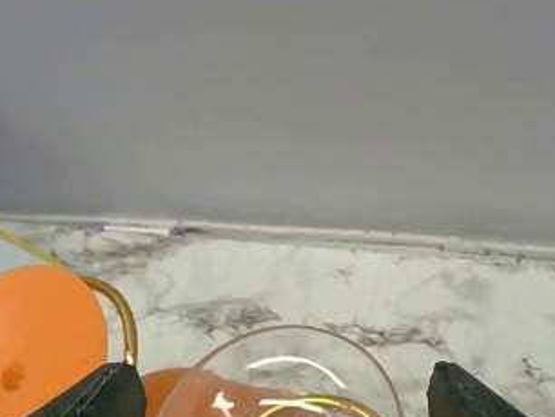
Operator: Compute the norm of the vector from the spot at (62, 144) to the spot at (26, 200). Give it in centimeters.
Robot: The distance is about 18.1 centimeters.
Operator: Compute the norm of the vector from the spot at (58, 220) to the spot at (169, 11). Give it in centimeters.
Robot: The distance is about 41.1 centimeters.
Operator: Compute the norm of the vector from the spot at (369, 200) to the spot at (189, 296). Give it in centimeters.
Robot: The distance is about 19.5 centimeters.
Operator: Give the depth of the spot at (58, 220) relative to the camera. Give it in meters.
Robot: Its depth is about 0.789 meters.
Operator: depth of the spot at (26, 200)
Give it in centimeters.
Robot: The camera is 79.9 centimeters from the spot at (26, 200).
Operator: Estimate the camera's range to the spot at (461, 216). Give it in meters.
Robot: I'd estimate 0.564 meters.
